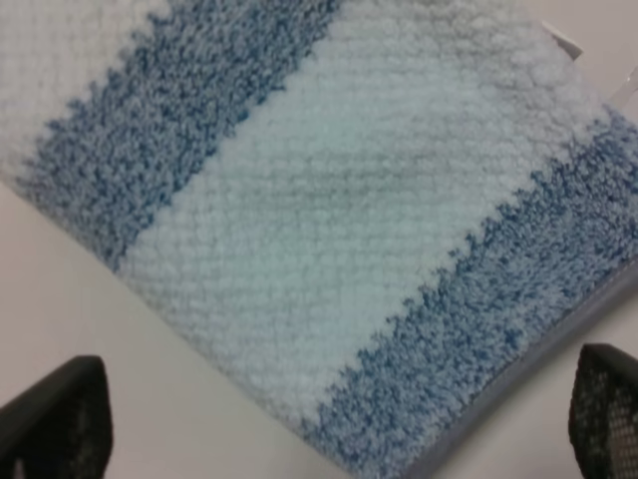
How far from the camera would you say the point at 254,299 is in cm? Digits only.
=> 21.9
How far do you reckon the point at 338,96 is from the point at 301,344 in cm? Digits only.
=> 8.9
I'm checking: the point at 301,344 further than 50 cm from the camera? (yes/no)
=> No
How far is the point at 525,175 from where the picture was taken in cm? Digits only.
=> 21.8
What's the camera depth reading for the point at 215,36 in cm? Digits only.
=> 21.1
